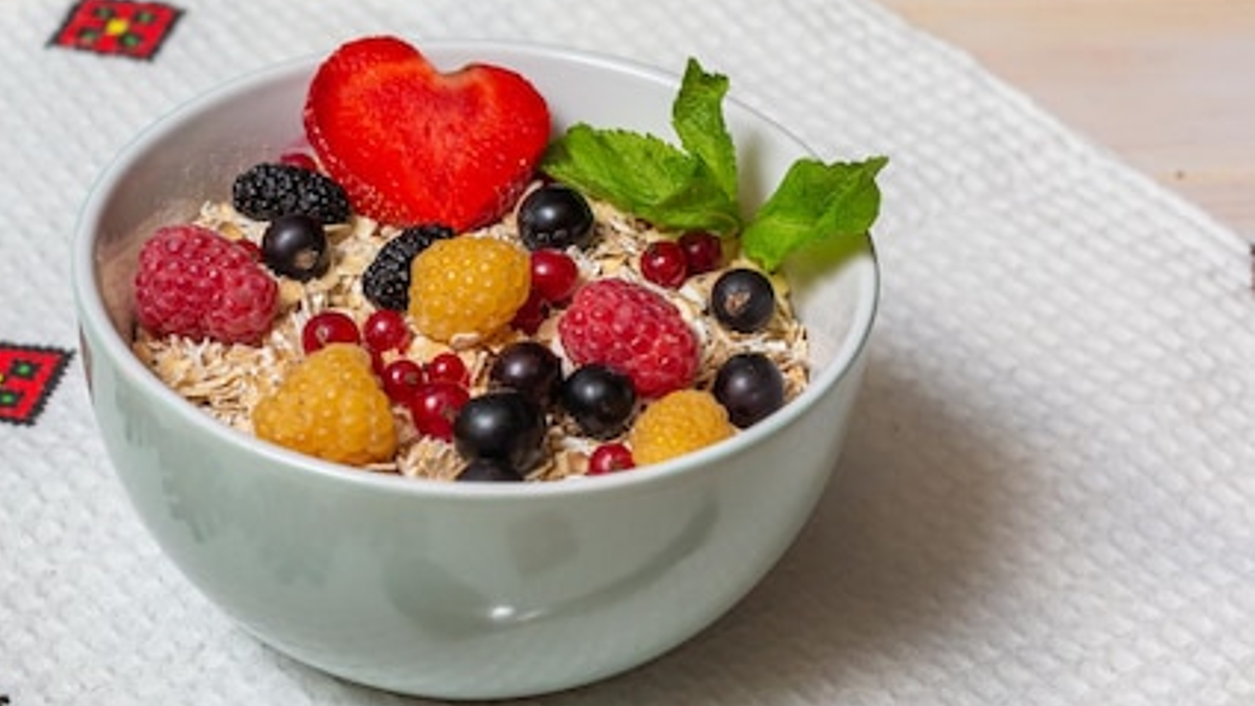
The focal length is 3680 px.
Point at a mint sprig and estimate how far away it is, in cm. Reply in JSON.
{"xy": [716, 178], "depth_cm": 66.3}
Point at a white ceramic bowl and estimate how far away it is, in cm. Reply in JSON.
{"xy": [453, 539], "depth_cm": 60.4}
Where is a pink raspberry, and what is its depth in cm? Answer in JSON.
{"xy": [202, 288], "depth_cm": 64.5}
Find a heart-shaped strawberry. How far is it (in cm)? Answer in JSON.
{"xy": [423, 134], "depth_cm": 67.4}
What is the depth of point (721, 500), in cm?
61.2
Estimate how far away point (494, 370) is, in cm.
63.4
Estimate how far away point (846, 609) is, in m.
0.679
